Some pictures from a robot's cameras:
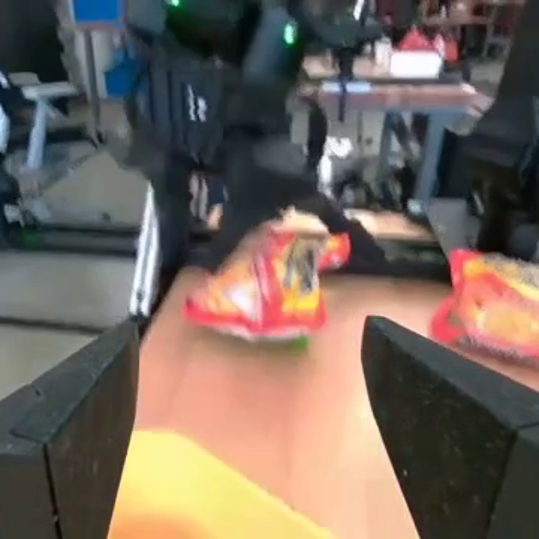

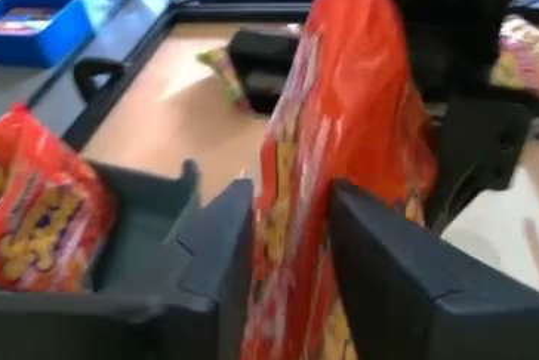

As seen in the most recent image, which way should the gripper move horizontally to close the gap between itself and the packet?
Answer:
Left
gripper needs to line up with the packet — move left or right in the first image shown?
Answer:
Right
